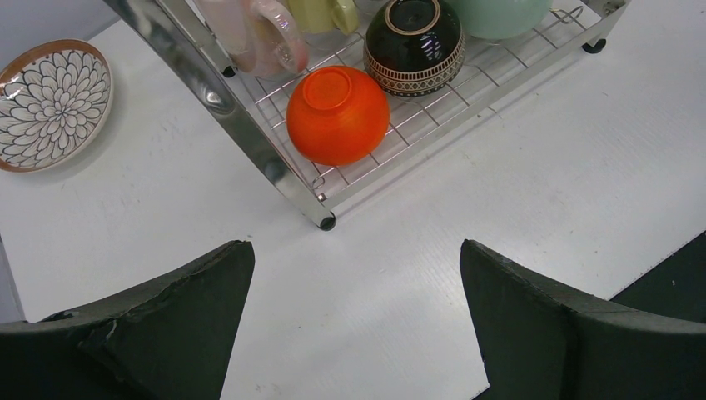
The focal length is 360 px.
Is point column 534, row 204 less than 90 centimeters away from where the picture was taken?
Yes.
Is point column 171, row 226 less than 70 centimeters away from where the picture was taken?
Yes.
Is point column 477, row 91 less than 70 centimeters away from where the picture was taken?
Yes.
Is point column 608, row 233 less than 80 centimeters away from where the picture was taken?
Yes.
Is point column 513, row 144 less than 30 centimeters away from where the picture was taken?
No.
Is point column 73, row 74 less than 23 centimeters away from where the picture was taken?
No.
